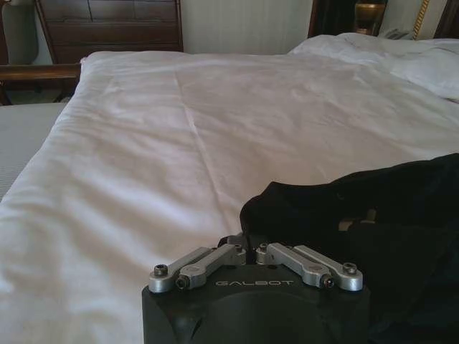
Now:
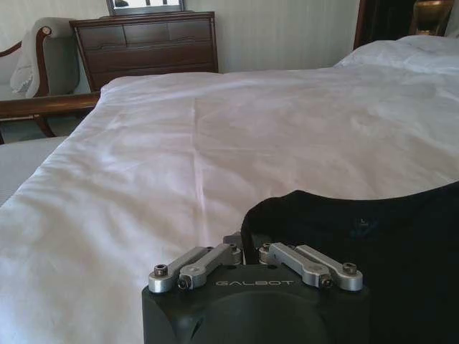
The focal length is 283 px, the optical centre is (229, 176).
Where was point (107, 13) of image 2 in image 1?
out of view
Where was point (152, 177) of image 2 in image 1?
[157, 121]
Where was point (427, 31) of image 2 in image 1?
[365, 30]
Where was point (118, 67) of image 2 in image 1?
[83, 42]
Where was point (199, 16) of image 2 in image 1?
out of view
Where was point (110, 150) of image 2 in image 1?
[116, 106]
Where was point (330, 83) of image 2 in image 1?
[282, 67]
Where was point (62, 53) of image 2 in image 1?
[20, 22]
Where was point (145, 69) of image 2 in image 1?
[110, 46]
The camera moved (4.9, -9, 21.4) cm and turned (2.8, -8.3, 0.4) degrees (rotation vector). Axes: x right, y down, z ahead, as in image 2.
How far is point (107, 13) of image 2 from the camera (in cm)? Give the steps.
Same point in image 1: out of view, so can't triangulate
Depth: about 261.2 cm
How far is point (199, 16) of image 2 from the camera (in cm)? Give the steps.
Same point in image 1: out of view, so can't triangulate
Depth: about 233.6 cm
